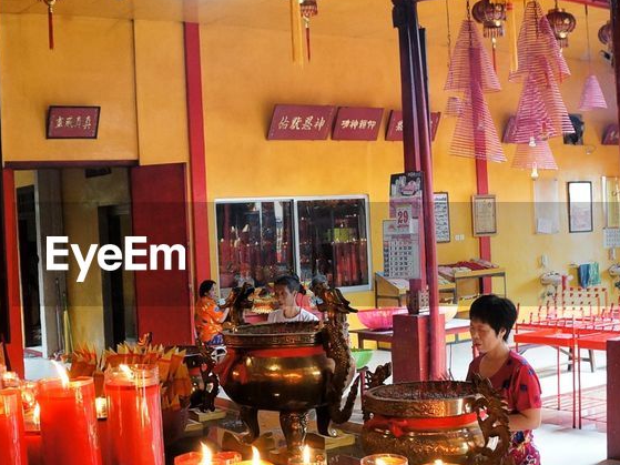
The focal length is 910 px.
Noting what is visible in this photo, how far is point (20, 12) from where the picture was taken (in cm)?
719

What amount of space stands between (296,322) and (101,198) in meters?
6.94

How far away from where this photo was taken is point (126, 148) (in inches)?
305

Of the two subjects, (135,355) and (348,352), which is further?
(135,355)

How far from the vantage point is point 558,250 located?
11.6 meters

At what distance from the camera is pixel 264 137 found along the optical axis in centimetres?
858

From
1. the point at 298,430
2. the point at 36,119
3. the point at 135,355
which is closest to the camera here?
the point at 298,430

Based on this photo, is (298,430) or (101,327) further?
(101,327)

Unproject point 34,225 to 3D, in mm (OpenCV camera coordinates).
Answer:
(-2852, -69, 9174)

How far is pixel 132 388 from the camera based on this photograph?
3.65 feet

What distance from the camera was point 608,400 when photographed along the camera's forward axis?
16.2 feet

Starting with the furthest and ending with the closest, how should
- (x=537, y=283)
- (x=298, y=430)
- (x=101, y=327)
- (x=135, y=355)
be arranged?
(x=537, y=283), (x=101, y=327), (x=135, y=355), (x=298, y=430)

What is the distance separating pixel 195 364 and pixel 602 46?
10.2 metres

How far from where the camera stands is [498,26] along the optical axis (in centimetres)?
590

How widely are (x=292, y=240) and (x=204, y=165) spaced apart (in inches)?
48.3

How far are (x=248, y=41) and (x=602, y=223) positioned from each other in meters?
6.20

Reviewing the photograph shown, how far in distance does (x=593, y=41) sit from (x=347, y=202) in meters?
4.25

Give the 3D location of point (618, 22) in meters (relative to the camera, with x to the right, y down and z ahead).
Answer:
(1.57, -1.07, 4.85)

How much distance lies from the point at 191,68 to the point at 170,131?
23.9 inches

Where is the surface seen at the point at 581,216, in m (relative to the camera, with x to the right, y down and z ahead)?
(3.48, -0.19, 12.08)

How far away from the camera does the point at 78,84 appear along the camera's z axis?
7.49 metres

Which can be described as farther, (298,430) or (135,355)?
(135,355)

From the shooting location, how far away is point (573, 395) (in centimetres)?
650
